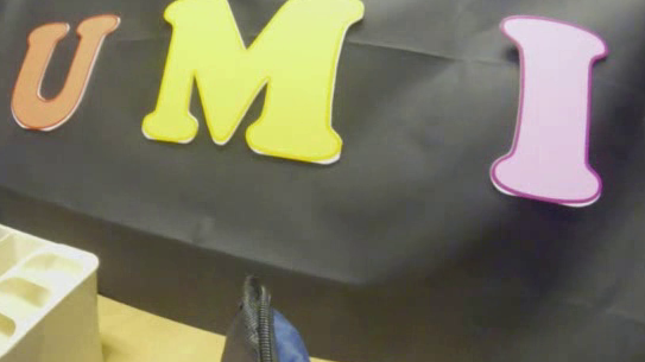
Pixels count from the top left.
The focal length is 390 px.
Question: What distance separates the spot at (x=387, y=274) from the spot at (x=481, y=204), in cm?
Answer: 17

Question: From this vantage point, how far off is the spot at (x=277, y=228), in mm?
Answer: 568

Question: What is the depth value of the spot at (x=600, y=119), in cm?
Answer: 43

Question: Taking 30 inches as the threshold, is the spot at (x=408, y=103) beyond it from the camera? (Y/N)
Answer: N

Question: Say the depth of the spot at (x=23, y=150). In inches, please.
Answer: 27

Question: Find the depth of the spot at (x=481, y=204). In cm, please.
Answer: 49

